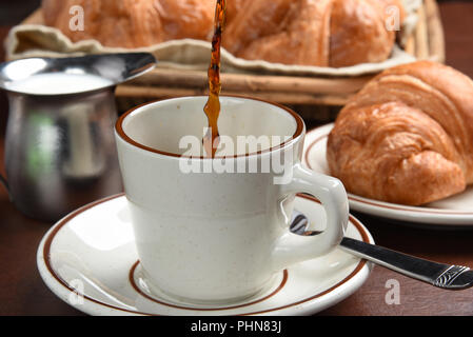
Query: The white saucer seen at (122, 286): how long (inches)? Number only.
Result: 5.8
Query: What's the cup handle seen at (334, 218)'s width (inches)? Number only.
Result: 1.2
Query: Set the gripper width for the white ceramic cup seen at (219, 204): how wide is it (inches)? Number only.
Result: 3.7
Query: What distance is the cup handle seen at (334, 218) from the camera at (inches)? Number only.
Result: 16.4
